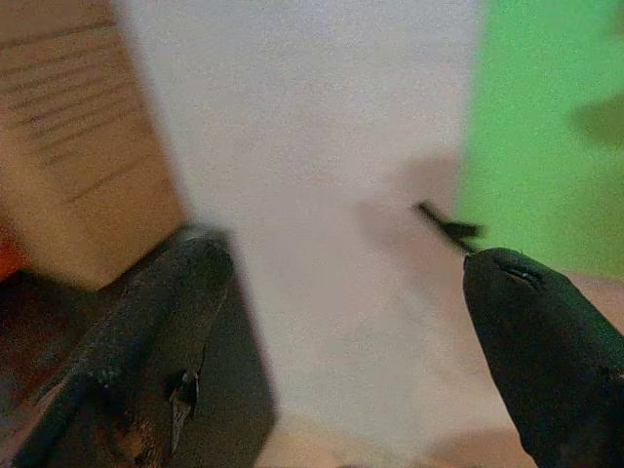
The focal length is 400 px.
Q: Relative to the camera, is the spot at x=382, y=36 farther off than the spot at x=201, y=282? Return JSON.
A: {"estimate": true}
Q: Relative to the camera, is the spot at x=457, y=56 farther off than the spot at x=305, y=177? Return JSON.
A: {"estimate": false}
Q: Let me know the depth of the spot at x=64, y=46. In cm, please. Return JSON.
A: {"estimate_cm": 40.2}
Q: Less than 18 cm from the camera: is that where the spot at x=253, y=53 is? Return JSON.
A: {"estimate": false}
